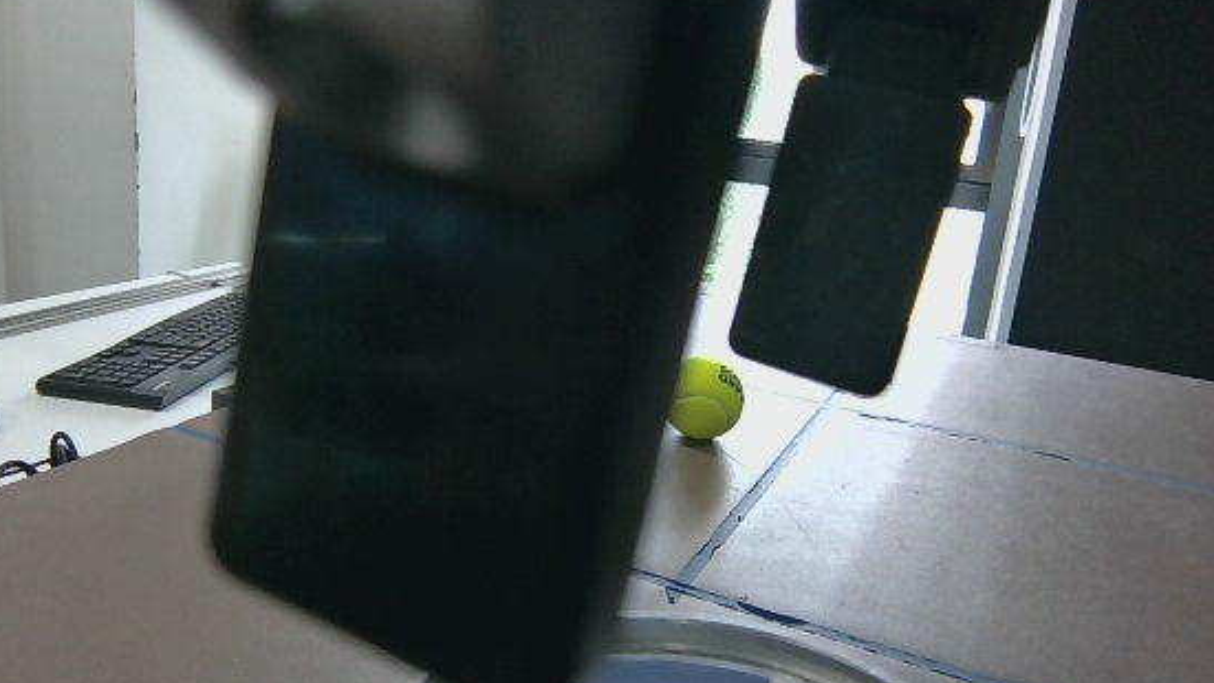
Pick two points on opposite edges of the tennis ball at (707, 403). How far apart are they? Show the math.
True span ≈ 6.5 cm
Edges: (698, 440), (718, 361)
Span in pixels = sqrt((718 - 698)^2 + (440 - 361)^2) = 81 px
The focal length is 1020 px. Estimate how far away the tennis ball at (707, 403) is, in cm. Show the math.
Distance = focal length * true span / span in pixels = 1020 * 6.5 / 81 = 81.9 cm
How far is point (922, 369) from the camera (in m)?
1.106
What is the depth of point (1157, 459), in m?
0.887
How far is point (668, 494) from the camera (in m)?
0.719
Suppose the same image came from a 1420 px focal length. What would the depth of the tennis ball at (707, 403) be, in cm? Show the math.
Distance = focal length * true span / span in pixels = 1420 * 6.5 / 81 = 114.0 cm
